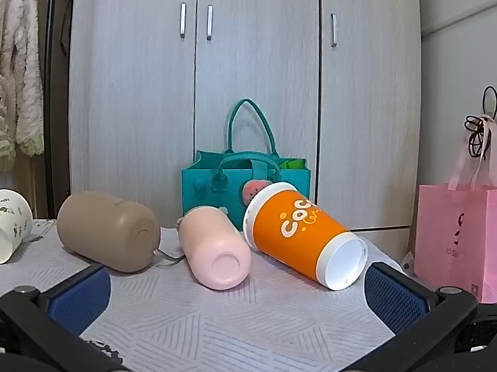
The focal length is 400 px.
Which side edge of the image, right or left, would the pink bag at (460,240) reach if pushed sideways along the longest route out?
left
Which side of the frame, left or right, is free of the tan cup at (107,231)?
right
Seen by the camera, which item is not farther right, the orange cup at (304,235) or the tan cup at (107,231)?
the tan cup
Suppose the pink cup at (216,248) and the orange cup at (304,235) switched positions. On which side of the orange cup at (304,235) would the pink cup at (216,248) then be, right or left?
right
